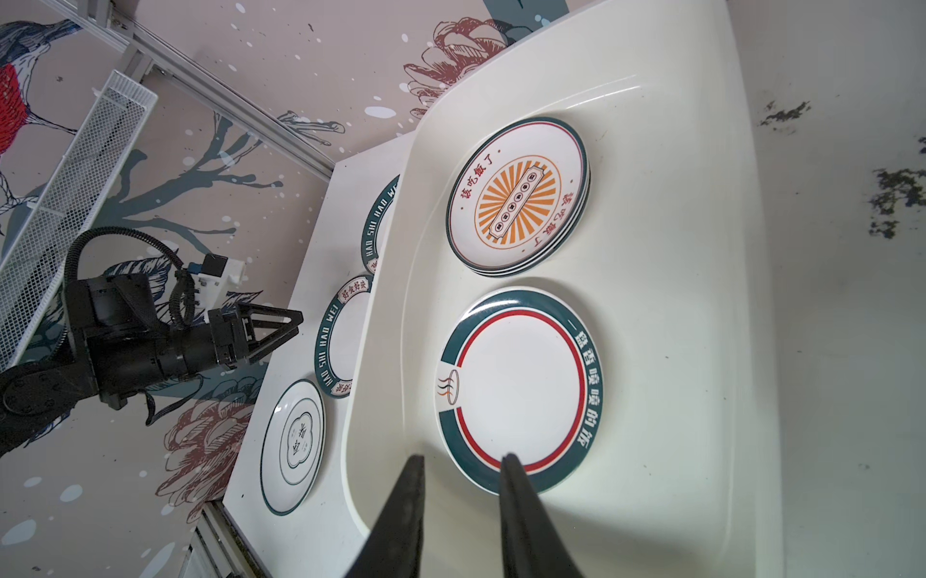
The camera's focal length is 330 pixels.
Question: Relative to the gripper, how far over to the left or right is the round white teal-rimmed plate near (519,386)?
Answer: Right 60 millimeters

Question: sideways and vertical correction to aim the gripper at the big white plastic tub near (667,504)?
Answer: Right 146 millimeters; down 143 millimeters

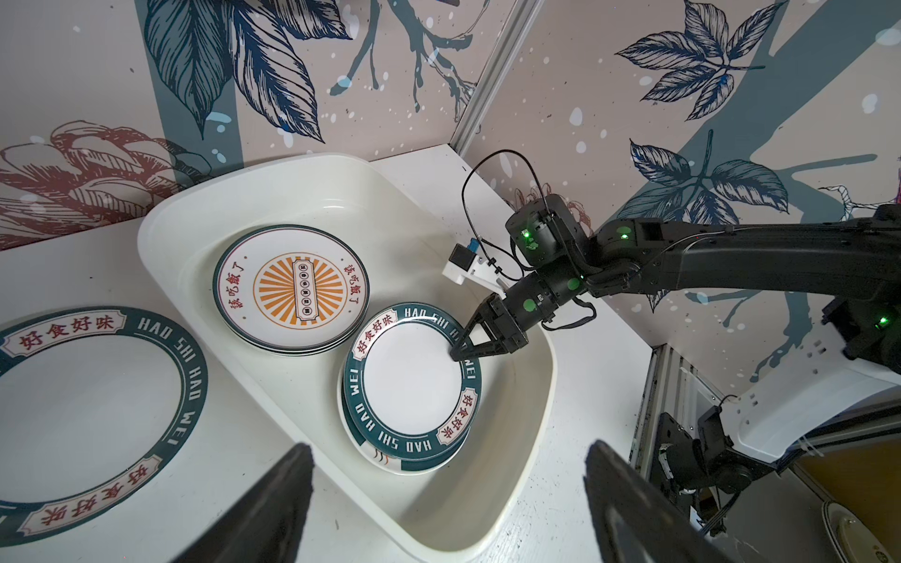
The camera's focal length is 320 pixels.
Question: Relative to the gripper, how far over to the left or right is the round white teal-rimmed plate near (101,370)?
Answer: Left 325 millimeters

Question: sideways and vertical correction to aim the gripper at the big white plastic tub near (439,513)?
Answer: Left 8 millimeters; down 293 millimeters

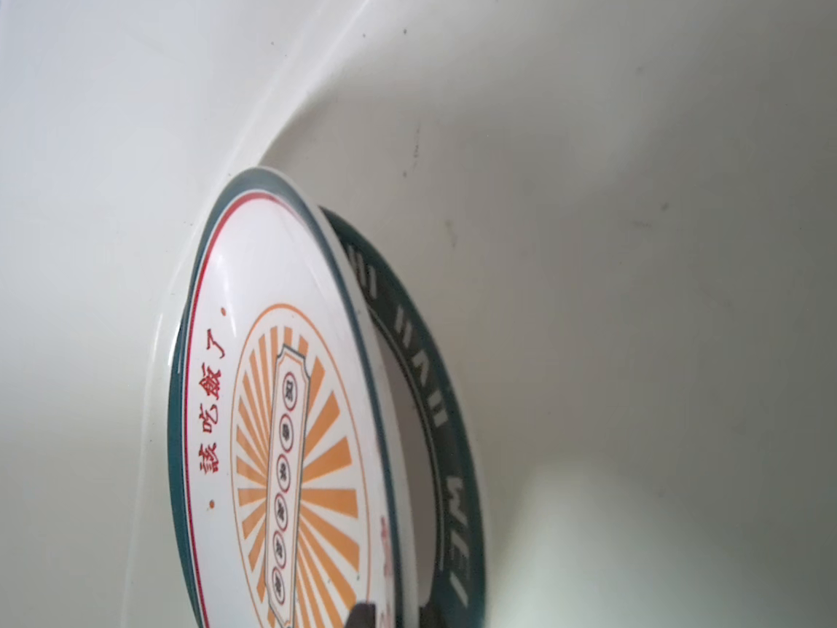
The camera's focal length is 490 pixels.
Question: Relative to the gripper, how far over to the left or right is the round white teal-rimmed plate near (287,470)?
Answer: Left 33 millimeters

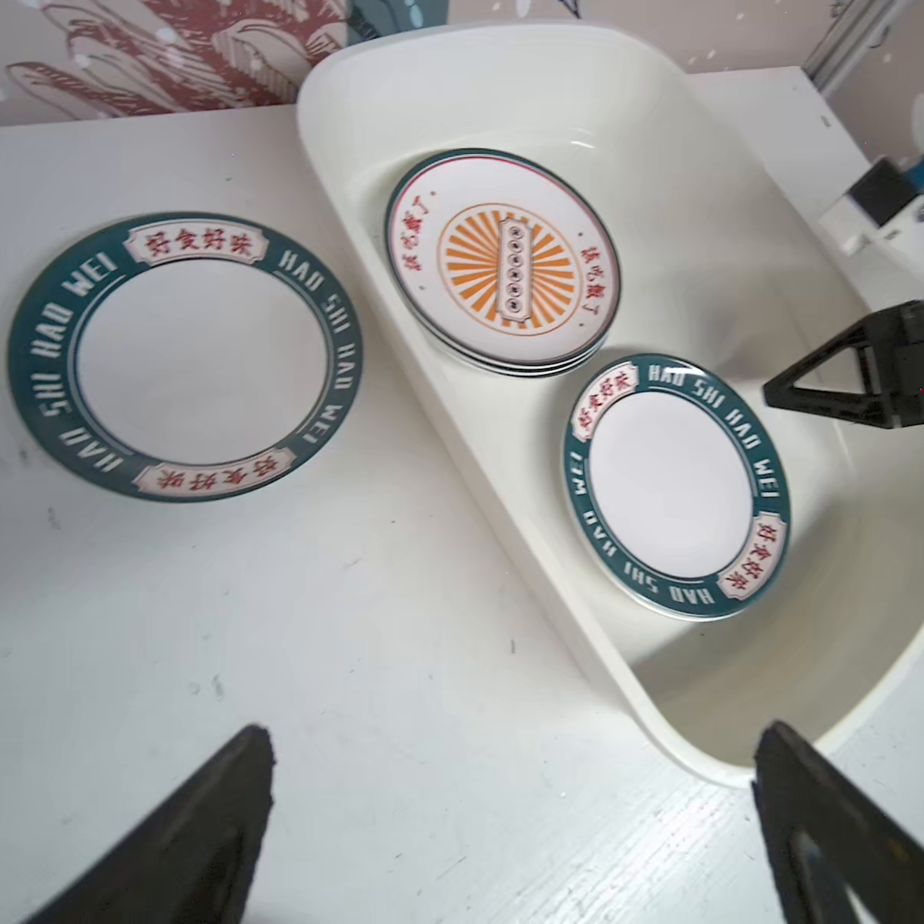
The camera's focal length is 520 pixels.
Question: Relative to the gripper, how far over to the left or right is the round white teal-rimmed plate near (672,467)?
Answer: Right 122 millimeters

